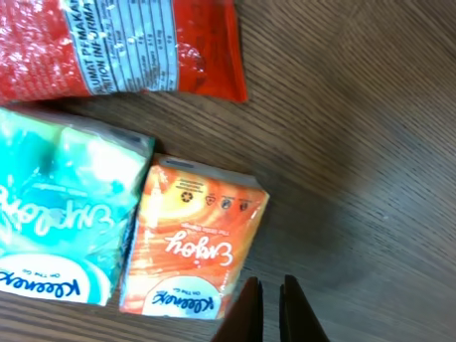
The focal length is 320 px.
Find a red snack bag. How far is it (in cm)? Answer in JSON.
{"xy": [46, 49], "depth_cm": 9.7}
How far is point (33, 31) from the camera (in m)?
0.095
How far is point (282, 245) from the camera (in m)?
0.195
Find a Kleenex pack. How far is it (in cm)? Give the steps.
Pixel: (66, 165)
Endpoints: (39, 297), (75, 117)
Span in pixels = sqrt((75 - 39)^2 + (297 - 117)^2) = 184 px
Actual span ≈ 7.3 cm
Distance = focal length * actual span / span in pixels = 320 * 7.3 / 184 = 12.7 cm
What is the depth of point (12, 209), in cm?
11.4
